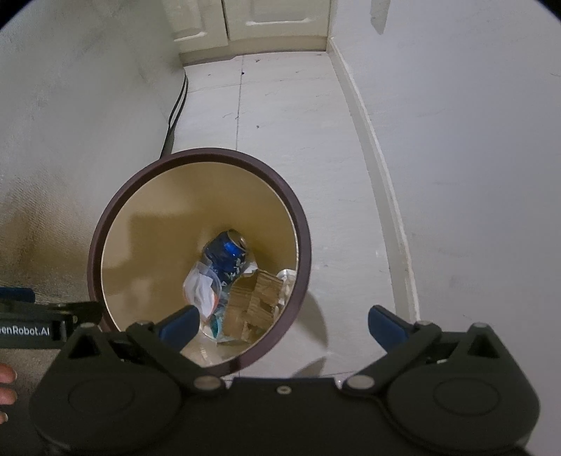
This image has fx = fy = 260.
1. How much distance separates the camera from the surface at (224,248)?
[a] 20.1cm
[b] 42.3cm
[b] 42.3cm
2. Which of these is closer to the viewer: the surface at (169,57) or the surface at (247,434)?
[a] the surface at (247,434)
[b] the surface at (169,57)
[a] the surface at (247,434)
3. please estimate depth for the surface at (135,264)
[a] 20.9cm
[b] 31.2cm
[b] 31.2cm
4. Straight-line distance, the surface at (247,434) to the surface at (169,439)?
1.6cm
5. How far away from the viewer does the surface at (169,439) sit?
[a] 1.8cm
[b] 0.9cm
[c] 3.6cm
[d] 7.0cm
[c] 3.6cm
